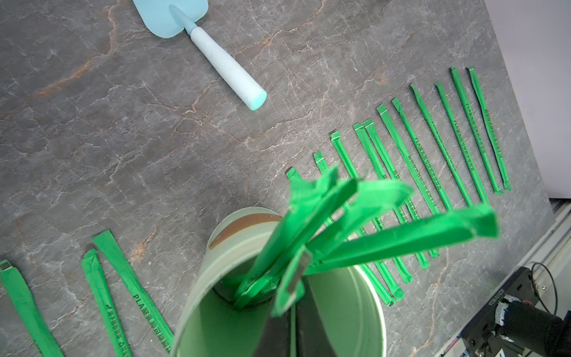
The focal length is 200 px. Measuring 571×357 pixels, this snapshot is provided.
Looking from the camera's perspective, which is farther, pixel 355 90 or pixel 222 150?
pixel 355 90

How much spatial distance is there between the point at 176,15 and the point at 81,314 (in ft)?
0.985

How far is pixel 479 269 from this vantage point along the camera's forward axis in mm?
351

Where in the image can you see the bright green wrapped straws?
[385,244]

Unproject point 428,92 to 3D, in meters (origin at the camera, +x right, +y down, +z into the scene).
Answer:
(0.237, -0.132, 0.337)

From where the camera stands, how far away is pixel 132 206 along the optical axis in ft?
0.681

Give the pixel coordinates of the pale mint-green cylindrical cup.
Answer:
(201, 278)

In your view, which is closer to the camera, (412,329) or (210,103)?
(210,103)

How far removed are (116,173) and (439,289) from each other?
0.467 m

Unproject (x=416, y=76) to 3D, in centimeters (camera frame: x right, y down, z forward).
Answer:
(21.1, -15.3, 33.0)

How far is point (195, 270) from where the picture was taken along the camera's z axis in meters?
0.221

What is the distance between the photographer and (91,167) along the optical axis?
0.199m

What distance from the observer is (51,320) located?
0.185 metres

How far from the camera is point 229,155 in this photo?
0.238 metres

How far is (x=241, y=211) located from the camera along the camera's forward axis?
234 millimetres

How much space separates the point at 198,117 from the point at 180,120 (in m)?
0.019

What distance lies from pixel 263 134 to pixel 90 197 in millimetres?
186

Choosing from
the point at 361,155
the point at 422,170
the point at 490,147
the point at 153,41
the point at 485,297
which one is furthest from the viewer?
the point at 490,147

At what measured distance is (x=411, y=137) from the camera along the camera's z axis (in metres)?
0.321
